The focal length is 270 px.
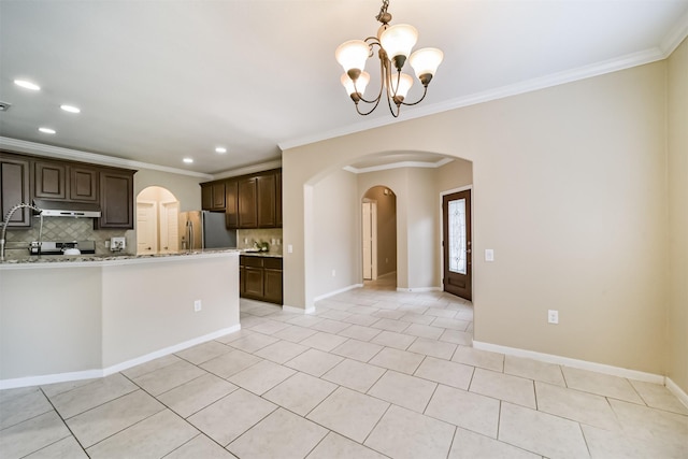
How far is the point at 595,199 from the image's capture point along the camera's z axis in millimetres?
2533

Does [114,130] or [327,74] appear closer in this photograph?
[327,74]

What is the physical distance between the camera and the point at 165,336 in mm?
3027

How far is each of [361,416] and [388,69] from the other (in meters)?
2.49

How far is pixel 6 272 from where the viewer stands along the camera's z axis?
2.34 metres

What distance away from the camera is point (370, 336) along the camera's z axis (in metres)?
3.42

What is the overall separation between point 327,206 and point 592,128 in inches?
159

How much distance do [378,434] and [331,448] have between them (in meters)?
0.32

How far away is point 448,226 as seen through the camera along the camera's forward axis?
5.79 meters

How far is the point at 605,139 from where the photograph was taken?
2.49 meters

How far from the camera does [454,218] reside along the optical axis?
5637 millimetres

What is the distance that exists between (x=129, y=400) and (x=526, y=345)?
3.65 meters

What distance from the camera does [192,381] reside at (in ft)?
8.08

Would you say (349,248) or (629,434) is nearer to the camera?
(629,434)

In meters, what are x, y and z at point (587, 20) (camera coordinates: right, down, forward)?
(1.74, -1.49, 1.96)

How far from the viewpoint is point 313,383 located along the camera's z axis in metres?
2.40

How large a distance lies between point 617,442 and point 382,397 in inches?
58.2

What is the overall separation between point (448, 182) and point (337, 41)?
4198 millimetres

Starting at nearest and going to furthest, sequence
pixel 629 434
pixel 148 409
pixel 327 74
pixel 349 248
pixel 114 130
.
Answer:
pixel 629 434, pixel 148 409, pixel 327 74, pixel 114 130, pixel 349 248

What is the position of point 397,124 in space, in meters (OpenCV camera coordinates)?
(0.68, -1.35, 3.51)

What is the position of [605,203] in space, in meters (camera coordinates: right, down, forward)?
(2.39, -0.24, 2.49)

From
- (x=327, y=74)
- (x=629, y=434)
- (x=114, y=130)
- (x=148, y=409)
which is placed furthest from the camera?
(x=114, y=130)
